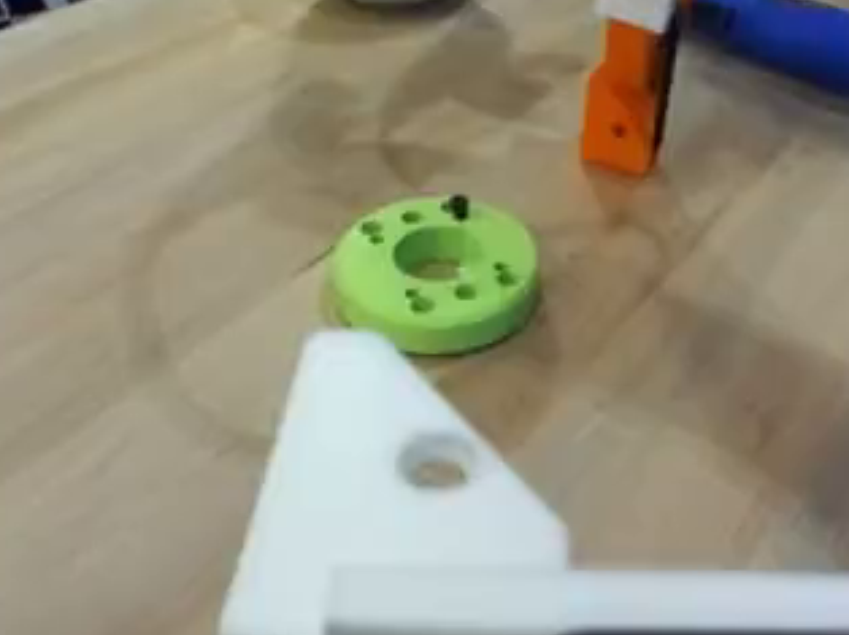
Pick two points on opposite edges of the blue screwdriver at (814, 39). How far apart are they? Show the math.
Physical size ≈ 4.6 cm
Opposite edges: (801, 80), (826, 6)
Size in pixels = √((826 − 801)² + (80 − 6)²) = 78 px
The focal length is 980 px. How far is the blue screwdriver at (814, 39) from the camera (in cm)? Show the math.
Distance from the camera = focal length × physical size / size in pixels = 980 × 4.6 / 78 = 57.8 cm
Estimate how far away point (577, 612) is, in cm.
10.2
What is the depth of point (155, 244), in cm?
45.2
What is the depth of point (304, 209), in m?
0.479
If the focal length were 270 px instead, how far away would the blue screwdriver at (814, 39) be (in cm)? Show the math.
Distance from the camera = focal length × physical size / size in pixels = 270 × 4.6 / 78 = 15.9 cm
